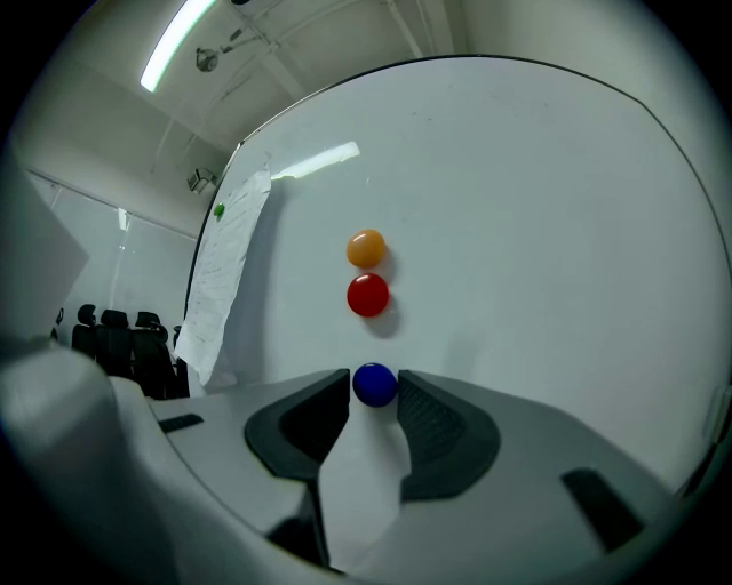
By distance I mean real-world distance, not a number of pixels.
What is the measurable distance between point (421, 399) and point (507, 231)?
11.8 cm

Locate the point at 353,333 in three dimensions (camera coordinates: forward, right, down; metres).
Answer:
(0.120, -0.011, 0.031)

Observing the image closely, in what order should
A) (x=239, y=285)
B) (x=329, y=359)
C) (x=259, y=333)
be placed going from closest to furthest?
1. (x=329, y=359)
2. (x=259, y=333)
3. (x=239, y=285)

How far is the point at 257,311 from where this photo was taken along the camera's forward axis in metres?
0.161

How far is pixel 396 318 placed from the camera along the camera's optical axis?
0.112 m

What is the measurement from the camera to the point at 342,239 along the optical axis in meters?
0.138

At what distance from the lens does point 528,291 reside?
8.5cm

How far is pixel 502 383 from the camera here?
3.21 inches

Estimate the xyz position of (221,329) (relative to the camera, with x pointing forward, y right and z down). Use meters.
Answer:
(0.139, -0.147, 0.040)

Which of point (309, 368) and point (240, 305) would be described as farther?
point (240, 305)

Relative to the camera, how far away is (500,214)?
0.098m

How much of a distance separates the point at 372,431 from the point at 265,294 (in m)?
0.155

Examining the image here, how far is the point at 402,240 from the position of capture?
0.120 metres

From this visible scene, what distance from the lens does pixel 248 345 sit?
6.24 inches

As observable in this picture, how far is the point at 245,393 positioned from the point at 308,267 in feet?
0.525

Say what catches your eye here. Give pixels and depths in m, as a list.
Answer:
- blue magnet (374,384): 0.108 m
- red magnet (367,295): 0.111 m

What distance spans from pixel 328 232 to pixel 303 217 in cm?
4.1
